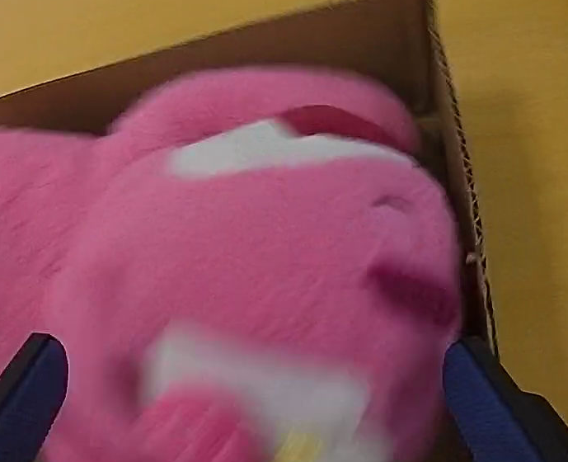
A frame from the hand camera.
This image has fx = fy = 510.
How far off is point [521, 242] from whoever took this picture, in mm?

218 millimetres

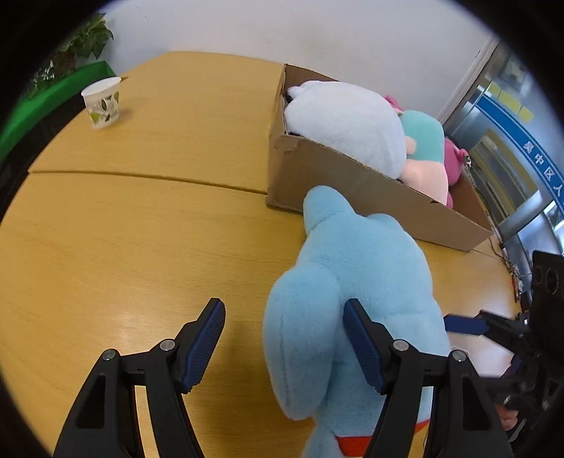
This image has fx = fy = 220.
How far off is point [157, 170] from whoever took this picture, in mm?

214 millimetres

